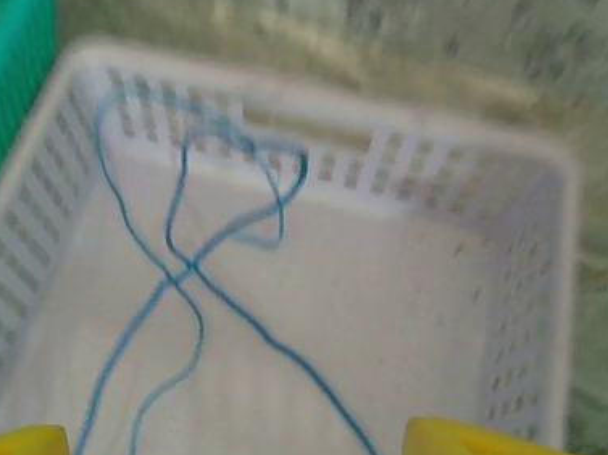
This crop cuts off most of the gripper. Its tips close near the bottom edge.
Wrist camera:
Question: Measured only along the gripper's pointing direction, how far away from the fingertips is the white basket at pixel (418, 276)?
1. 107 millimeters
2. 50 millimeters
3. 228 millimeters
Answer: 3

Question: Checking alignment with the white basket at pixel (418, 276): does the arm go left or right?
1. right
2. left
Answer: 1

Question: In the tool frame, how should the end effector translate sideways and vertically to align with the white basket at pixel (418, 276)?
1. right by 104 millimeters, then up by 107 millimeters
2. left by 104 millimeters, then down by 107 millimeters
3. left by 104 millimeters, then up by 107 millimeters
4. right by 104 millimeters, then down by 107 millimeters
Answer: 4

